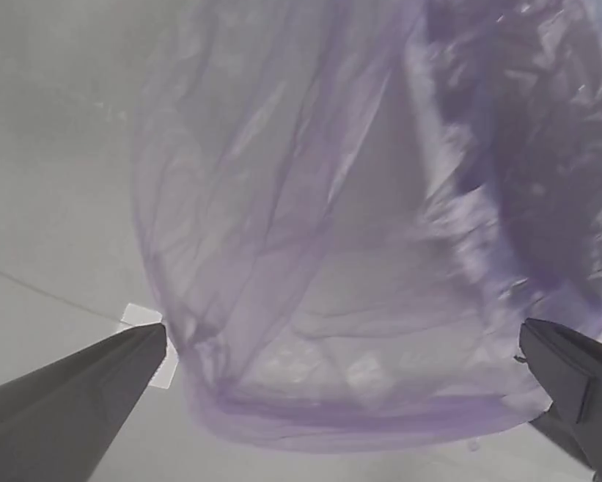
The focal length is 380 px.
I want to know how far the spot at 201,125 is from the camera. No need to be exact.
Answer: Roughly 293 mm
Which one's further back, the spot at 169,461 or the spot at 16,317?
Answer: The spot at 169,461
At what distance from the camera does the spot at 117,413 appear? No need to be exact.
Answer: Roughly 85 mm
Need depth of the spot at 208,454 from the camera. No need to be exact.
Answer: Roughly 317 mm
